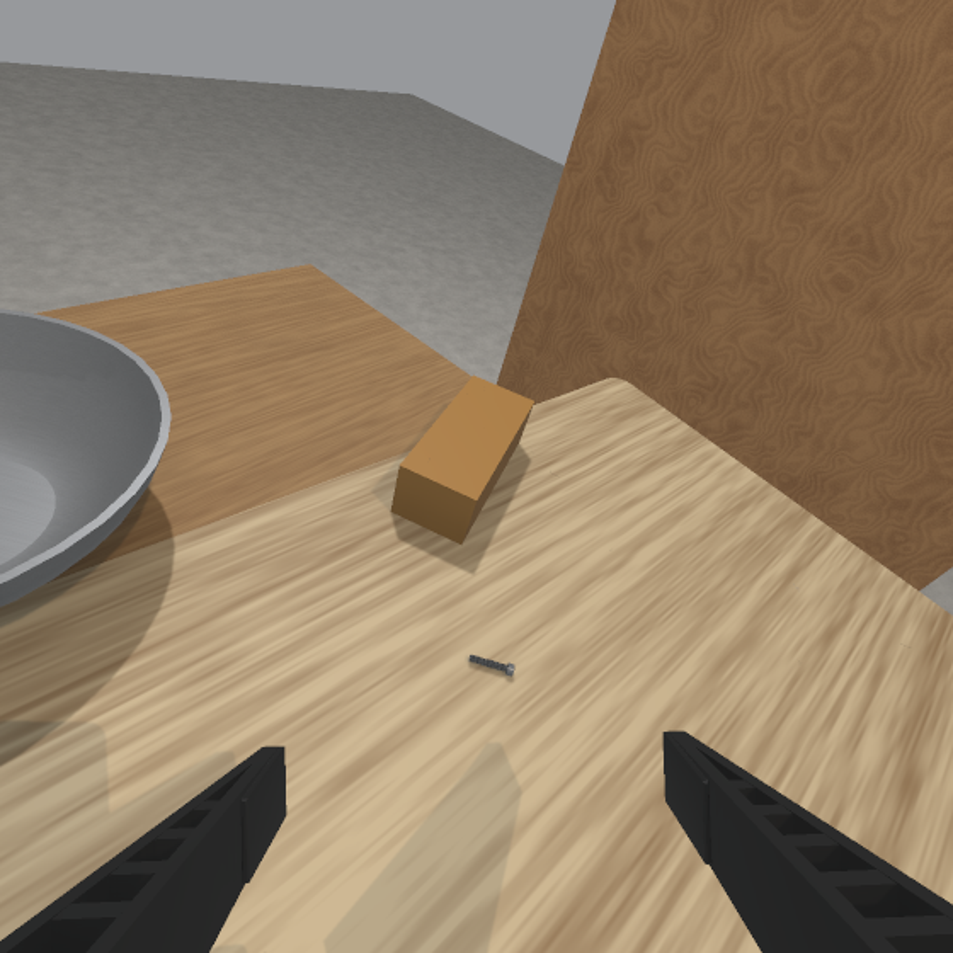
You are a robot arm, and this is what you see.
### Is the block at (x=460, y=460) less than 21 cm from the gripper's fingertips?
Yes.

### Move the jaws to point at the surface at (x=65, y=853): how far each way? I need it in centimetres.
Shift it 11.0 cm left and 3.0 cm down.

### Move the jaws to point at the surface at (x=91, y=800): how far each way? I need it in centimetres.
I'd say 10.9 cm left and 2.1 cm down.

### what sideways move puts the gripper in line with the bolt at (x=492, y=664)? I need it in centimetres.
Just about 0.8 cm right.

